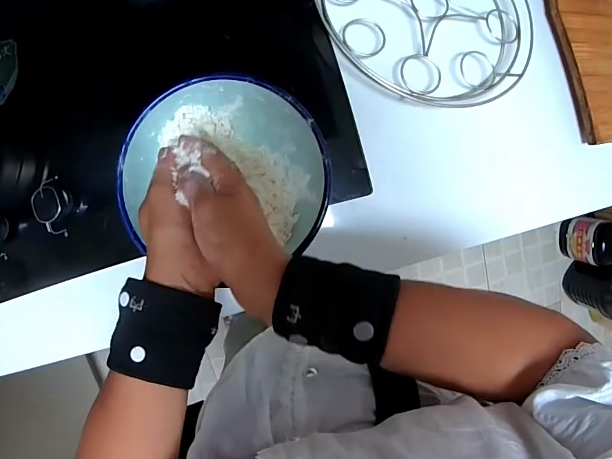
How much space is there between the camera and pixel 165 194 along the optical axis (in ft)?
0.91

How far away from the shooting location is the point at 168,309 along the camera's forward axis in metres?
0.25

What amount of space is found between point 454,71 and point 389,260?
23.0 cm

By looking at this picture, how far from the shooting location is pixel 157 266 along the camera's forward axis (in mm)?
255

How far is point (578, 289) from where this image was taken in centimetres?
129.4

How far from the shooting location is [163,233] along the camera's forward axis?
262 mm

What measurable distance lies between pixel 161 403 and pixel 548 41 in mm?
596

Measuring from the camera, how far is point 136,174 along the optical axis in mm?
357

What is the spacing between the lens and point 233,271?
0.24m

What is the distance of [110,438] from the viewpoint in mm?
220

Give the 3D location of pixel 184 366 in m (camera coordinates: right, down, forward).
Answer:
(-0.078, 0.087, 0.256)

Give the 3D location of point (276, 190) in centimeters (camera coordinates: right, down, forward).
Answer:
(-2.7, -3.7, 39.4)

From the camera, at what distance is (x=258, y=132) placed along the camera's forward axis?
15.70 inches

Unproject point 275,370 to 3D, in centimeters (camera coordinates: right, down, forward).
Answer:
(-2.1, 10.0, 29.0)
